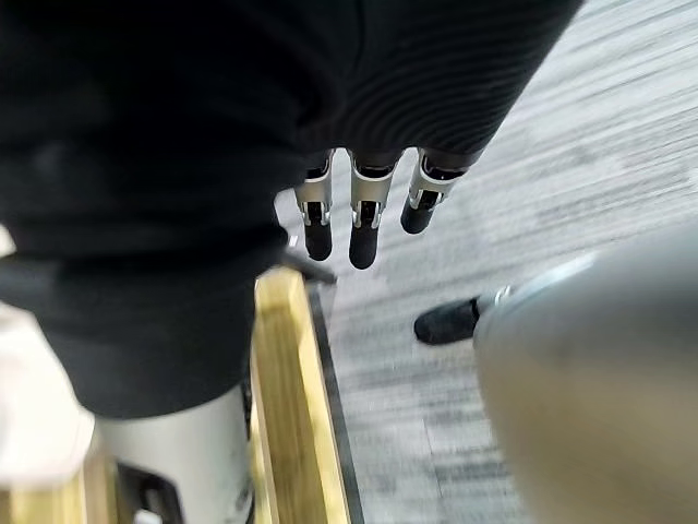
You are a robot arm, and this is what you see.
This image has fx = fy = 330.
Q: Give me the range from the camera to point 275,403.
A: around 506 mm
Q: From the camera, how far is point 683,460?
A: around 61 mm
Q: What is the distance between the camera and point 530,214?
A: around 506 mm
Q: Point 320,475 closer than point 657,463?
A: no
